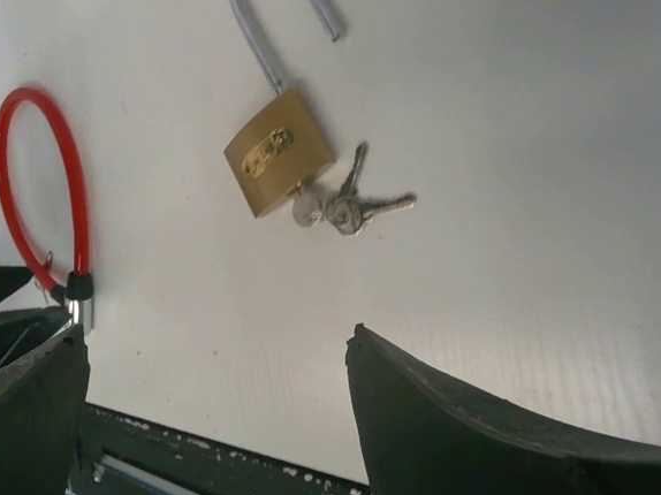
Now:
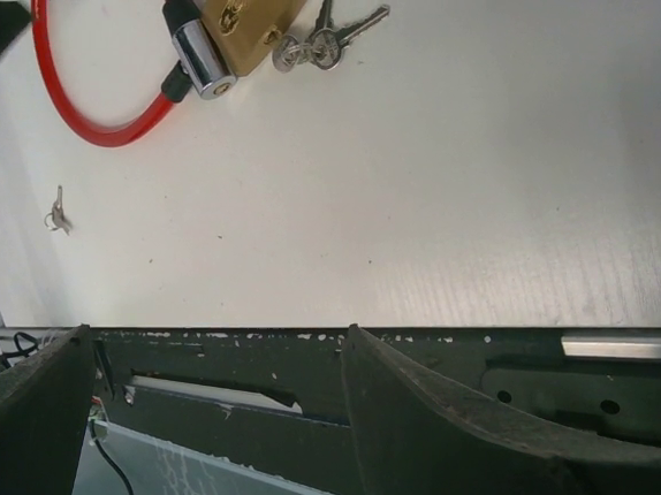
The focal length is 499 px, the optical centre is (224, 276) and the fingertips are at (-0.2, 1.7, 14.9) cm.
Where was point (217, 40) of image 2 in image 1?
[240, 178]
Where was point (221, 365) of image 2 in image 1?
[199, 473]
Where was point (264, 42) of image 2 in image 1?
[287, 193]
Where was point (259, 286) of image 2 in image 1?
[249, 410]
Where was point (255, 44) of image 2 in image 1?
[281, 194]
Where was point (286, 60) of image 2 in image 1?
[309, 218]
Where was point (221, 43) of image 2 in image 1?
[244, 182]
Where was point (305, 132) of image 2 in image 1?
[316, 285]
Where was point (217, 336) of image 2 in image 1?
[198, 445]
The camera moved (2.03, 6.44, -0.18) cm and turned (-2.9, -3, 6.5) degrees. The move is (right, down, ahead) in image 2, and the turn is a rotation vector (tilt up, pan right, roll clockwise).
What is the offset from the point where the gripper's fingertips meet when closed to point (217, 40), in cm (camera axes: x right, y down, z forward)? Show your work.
Match in image 1: (240, 178)
Lens distortion: small
Corrected for the turn = (240, 178) rotated by (2.9, 3, -6.5) degrees = (254, 149)
Disparity in y = 149 − 40 = 109 px
Pixels from centre = 149 − 276 = -127 px
Depth = (focal length × move down − pixels from centre × move ahead) / disparity = (499 × 6.44 − (-127) × (-0.18)) / 109 = (3213.56 − 22.86) / 109 = 3190.7 / 109 = 29.3 cm
Right of the camera = (x − centre x) × depth / focal length = (217 − 224) × 29.3 / 499 = -0.4 cm
Down from the camera = (y − centre y) × depth / focal length = (40 − 276) × 29.3 / 499 = -13.9 cm
Offset = (right, down, depth) − fingertips = (-0.4, -13.9, 29.3) − (-0.2, 1.7, 14.9) = (-0.2, -15.6, 14.4) cm
Between the fingers? no
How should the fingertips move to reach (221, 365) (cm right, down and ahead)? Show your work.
Match in image 1: (199, 473)
Lens distortion: small
Corrected for the turn = (199, 473) rotated by (2.9, 3, -6.5) degrees = (246, 444)
Disparity in y = 444 − 365 = 79 px
Pixels from centre = 444 − 276 = 168 px
Depth = (focal length × move down − pixels from centre × move ahead) / disparity = (499 × 6.44 − 168 × (-0.18)) / 79 = (3213.56 − (-30.24)) / 79 = 3243.8 / 79 = 41.1 cm
Right of the camera = (x − centre x) × depth / focal length = (221 − 224) × 41.1 / 499 = -0.2 cm
Down from the camera = (y − centre y) × depth / focal length = (365 − 276) × 41.1 / 499 = 7.3 cm
Offset = (right, down, depth) − fingertips = (-0.2, 7.3, 41.1) − (-0.2, 1.7, 14.9) = (0.0, 5.6, 26.2) cm
Between the fingers? no
